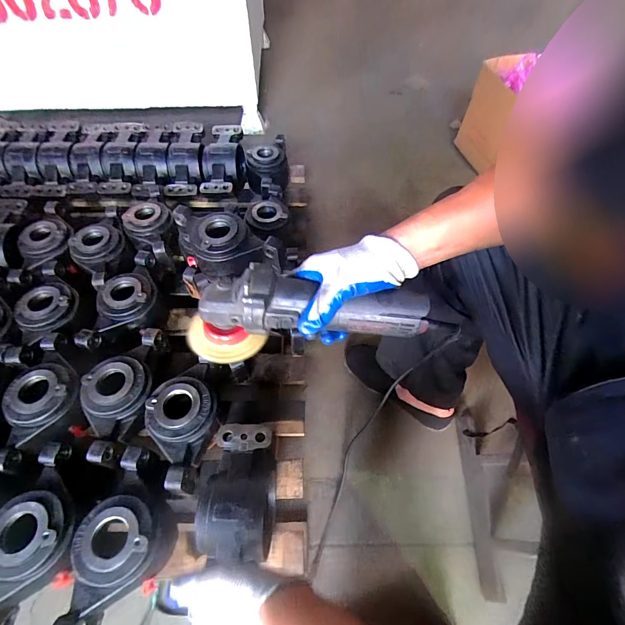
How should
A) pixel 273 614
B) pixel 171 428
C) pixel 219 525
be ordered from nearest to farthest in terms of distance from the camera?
pixel 273 614 → pixel 219 525 → pixel 171 428

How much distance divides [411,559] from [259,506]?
335 mm

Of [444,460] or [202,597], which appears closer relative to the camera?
[202,597]

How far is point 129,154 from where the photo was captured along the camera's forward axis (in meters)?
0.900

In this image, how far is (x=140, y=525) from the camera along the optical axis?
464 millimetres

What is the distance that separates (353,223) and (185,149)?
520 mm

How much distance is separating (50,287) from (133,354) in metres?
0.222

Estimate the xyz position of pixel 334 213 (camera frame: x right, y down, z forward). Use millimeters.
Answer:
(72, -325, 1150)

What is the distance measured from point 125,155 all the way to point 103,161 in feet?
0.187

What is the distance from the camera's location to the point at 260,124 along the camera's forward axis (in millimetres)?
1341

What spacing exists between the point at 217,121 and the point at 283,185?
0.551m

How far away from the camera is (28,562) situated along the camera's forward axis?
444 millimetres

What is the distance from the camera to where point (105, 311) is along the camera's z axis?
65.3cm

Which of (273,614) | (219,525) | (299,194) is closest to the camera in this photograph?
(273,614)

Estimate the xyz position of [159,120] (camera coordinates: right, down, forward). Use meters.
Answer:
(-0.551, -0.694, 1.265)

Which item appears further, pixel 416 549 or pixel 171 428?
pixel 416 549

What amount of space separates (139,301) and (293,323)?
40.5 cm

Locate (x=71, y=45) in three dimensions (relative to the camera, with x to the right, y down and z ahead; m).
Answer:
(-0.742, -0.824, 1.081)

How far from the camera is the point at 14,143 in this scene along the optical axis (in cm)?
91.9

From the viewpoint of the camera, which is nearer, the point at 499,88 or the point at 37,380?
the point at 37,380

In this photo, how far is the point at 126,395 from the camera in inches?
22.15

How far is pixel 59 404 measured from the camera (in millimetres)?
553

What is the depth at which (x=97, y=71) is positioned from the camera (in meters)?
1.190
